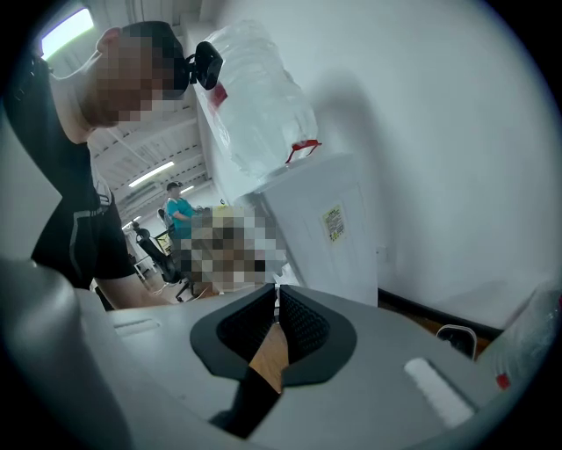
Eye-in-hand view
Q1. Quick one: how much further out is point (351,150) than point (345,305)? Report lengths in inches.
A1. 14.4 in behind.

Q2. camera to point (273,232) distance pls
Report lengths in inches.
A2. Roughly 8.5 in from the viewpoint.

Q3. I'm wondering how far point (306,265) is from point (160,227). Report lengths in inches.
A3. Just about 246.8 in.

